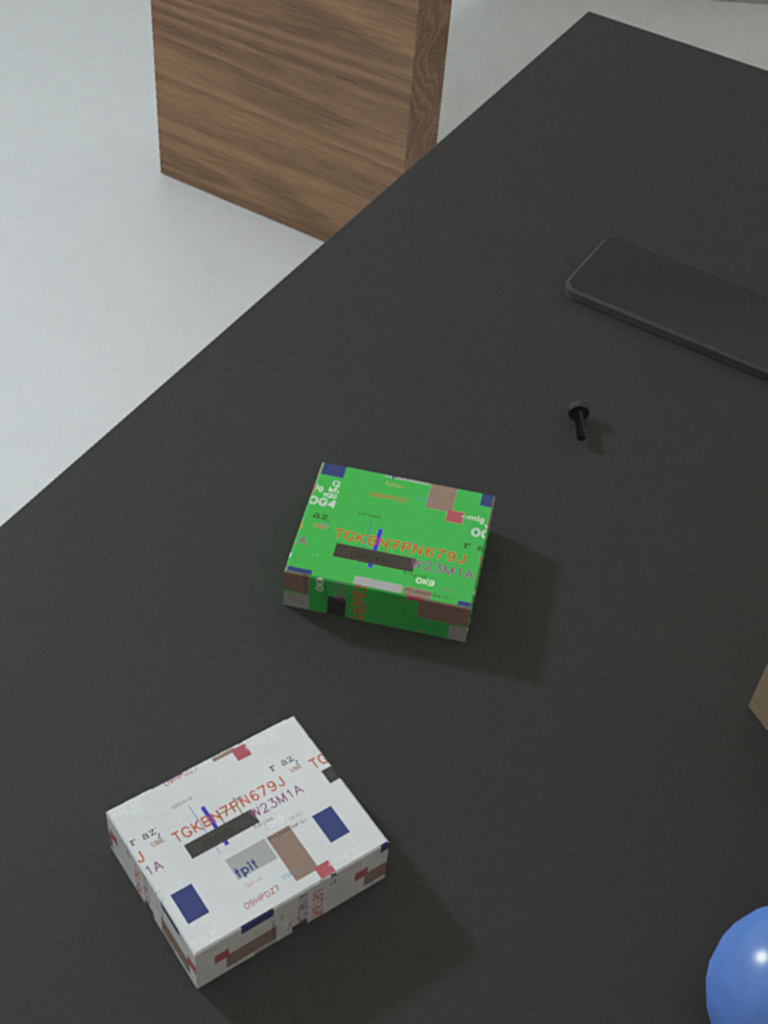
Prompt: In this image, is the box seen at <246, 848> narrower than 0.04 metres? Reply YES or NO.
Response: NO

Prompt: How much distance separates the camera from the box seen at <246, 848>?
Response: I'd say 0.534 metres.

Prompt: Work out how far the bolt seen at <579, 416> is from the camera's viewpoint.
Response: 0.753 metres or so.

Prompt: Distance, the bolt seen at <579, 416> to the box seen at <246, 848>?
Response: 0.328 metres or so.

